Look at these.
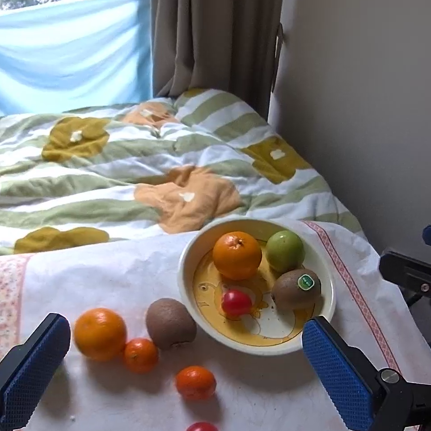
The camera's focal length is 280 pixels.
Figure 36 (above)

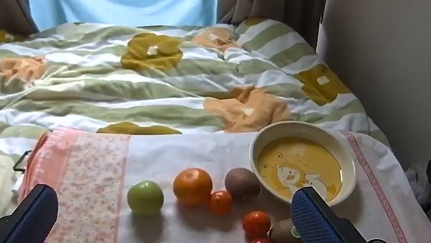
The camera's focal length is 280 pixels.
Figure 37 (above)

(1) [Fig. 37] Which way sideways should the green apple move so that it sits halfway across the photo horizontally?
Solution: right
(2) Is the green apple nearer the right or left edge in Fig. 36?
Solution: right
